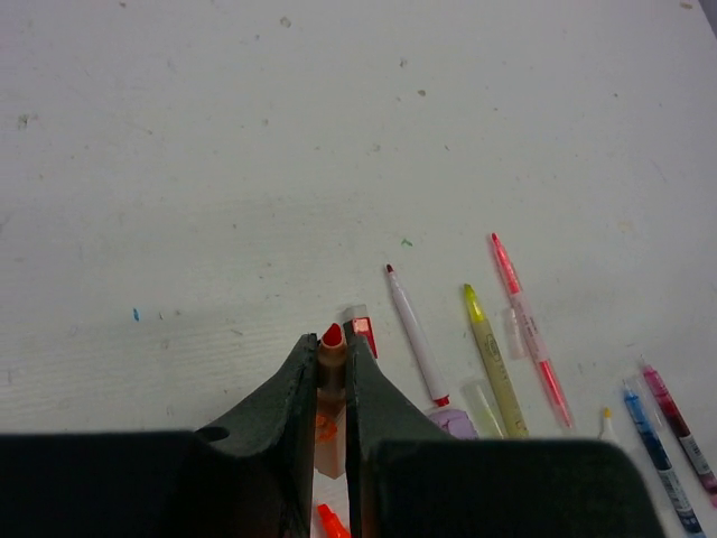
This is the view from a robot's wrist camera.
What's the camera depth reading for the point at (x=263, y=142)? Reply in plain English. Answer: The point at (x=263, y=142) has a depth from the camera of 25.9 cm.
Please determine whether the point at (x=536, y=275) is closer to the camera than the point at (x=235, y=285). Return a boolean. Answer: False
Can you tell how far the point at (x=192, y=363) is from the camera? Reply in plain English. Answer: The camera is separated from the point at (x=192, y=363) by 20.8 cm.
Which is closer to where the photo was taken from, the point at (x=74, y=349) or the point at (x=360, y=183)? Reply in plain English. Answer: From the camera's viewpoint, the closer of the point at (x=74, y=349) and the point at (x=360, y=183) is the point at (x=74, y=349).
